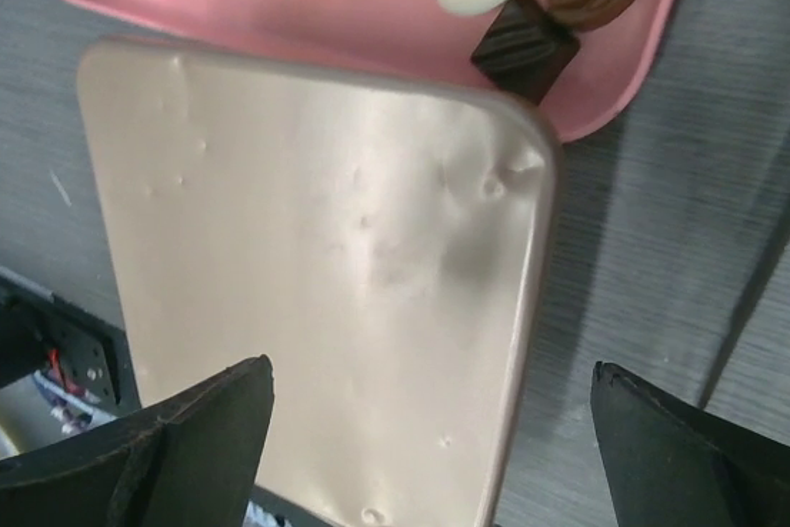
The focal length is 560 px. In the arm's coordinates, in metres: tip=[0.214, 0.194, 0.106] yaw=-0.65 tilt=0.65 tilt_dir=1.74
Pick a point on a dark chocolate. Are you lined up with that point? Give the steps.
Dark chocolate: pixel (523, 53)
Where the gripper would land if lowered vertically: (472, 332)
Gap right in the picture ≈ -0.007 m (measured in the arm's xy plane; from this camera angle, the point appears right of the landing spot)
Gap up in the picture ≈ 0.077 m
Picture right, in the arm's axes = (cos(yaw), sin(yaw)) = (cos(-0.65), sin(-0.65)) = (0.796, -0.605)
Picture up, in the arm's axes = (-sin(yaw), cos(yaw)) = (0.605, 0.796)
Move = gap right * picture right + gap up * picture up = -0.007 * (0.796, -0.605) + 0.077 * (0.605, 0.796) = (0.041, 0.066) m
Goal = tip + move = (0.214, 0.194) + (0.041, 0.066) = (0.255, 0.260) m
Distance to move = sqrt(0.041^2 + 0.066^2) = 0.078 m
Lined up (within 0.02 m)? 0.078 >= 0.02, so no
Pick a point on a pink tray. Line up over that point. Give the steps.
Pink tray: pixel (347, 20)
Where the gripper would land if lowered vertically: (472, 332)
Gap right in the picture ≈ -0.085 m
Gap up in the picture ≈ 0.087 m
Picture right, in the arm's axes = (cos(yaw), sin(yaw)) = (cos(-0.65), sin(-0.65)) = (0.796, -0.605)
Picture up, in the arm's axes = (-sin(yaw), cos(yaw)) = (0.605, 0.796)
Move = gap right * picture right + gap up * picture up = -0.085 * (0.796, -0.605) + 0.087 * (0.605, 0.796) = (-0.015, 0.121) m
Goal = tip + move = (0.214, 0.194) + (-0.015, 0.121) = (0.199, 0.315) m
Distance to move = sqrt((-0.015)^2 + 0.121^2) = 0.122 m
Lined up before the move (within 0.02 m)? 0.122 >= 0.02, so no
